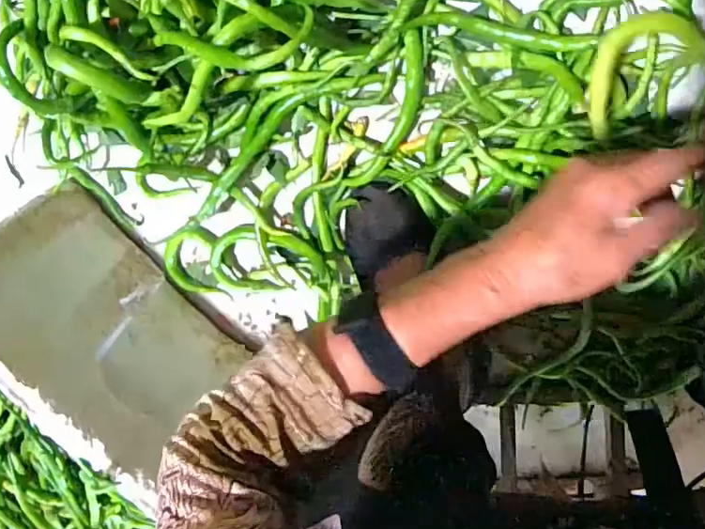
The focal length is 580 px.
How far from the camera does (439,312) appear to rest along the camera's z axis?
12.45 inches

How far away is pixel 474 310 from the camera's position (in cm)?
31.1

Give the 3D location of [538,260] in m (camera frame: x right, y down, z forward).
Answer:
(0.100, -0.002, 0.299)

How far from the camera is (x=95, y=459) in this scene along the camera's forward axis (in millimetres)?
459

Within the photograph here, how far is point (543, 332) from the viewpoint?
59.6cm

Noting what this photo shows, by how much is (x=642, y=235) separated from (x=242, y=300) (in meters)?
0.450

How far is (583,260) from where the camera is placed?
0.292m

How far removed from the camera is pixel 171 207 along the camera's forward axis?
0.611 meters

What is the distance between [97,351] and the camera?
530 mm

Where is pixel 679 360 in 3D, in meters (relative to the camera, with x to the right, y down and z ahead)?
(0.316, 0.104, 0.502)

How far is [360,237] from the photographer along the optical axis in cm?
55.0

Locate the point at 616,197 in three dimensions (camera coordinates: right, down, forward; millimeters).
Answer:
(142, -36, 289)

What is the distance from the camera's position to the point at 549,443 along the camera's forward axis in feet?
2.134
